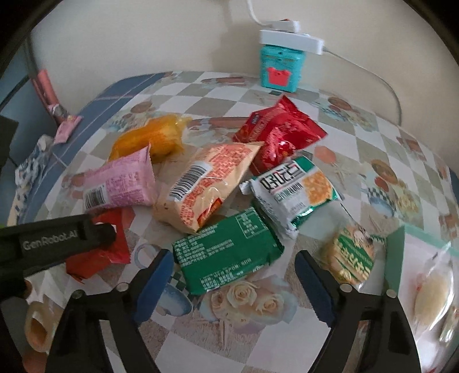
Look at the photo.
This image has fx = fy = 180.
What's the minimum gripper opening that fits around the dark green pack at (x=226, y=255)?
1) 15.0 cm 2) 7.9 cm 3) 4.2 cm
3

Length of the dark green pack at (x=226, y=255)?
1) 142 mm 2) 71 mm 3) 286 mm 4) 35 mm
2

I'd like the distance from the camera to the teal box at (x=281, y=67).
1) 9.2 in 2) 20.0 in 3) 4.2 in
1

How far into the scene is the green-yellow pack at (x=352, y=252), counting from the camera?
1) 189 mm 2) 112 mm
2

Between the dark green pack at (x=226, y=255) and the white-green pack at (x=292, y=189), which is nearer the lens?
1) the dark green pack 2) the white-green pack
1

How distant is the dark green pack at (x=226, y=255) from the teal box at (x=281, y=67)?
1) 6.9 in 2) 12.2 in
2

